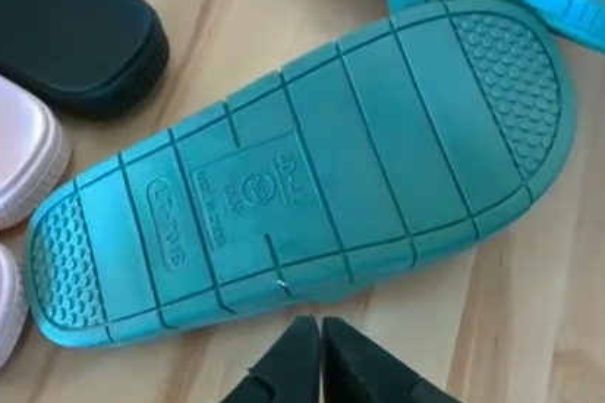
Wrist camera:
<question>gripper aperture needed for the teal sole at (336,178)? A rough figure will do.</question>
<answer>4 in.</answer>
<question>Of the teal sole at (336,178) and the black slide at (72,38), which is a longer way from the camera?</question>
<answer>The black slide.</answer>
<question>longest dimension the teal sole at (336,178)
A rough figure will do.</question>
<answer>9 in.</answer>
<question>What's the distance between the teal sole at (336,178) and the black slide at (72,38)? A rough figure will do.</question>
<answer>6 in.</answer>
